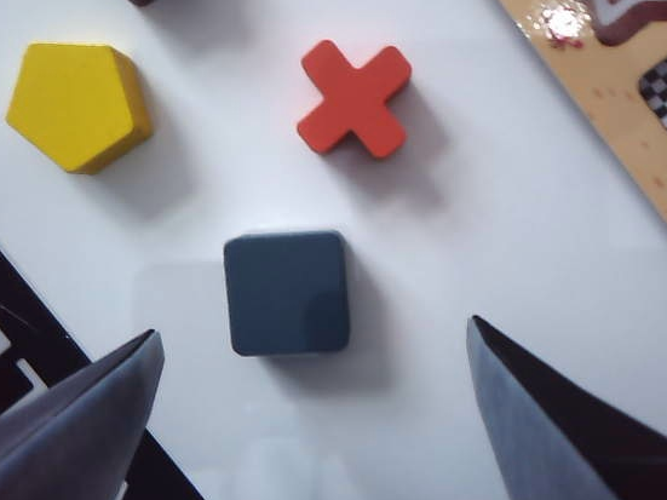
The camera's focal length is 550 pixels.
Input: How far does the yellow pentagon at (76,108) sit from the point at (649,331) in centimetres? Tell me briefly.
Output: The distance is about 17.2 cm.
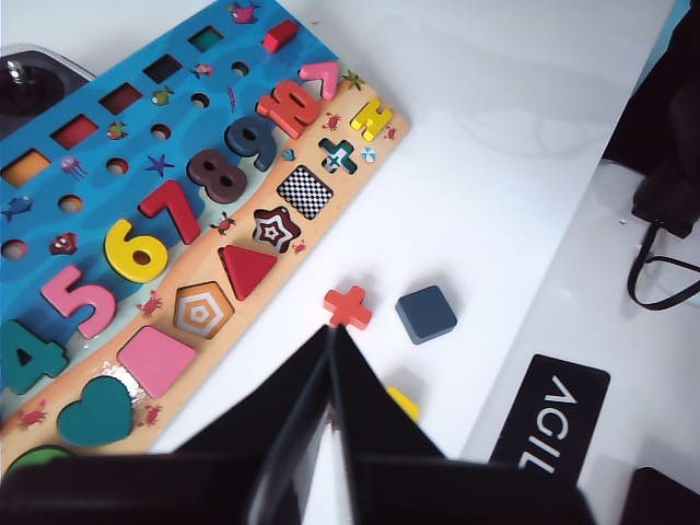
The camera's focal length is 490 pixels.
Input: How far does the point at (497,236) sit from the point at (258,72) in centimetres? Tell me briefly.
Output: The distance is about 26.3 cm.
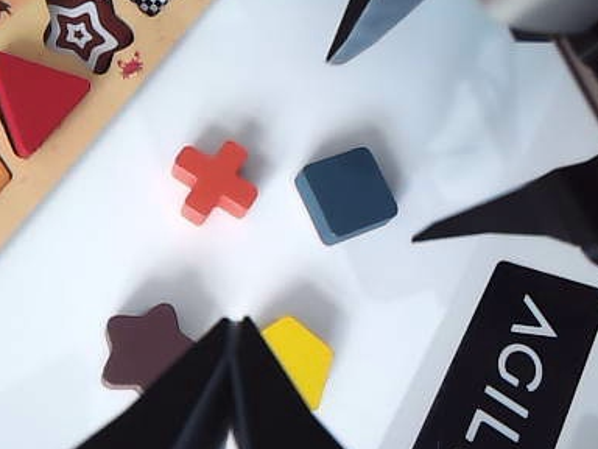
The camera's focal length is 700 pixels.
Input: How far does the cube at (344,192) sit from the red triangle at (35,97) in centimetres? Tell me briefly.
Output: The distance is about 14.2 cm.
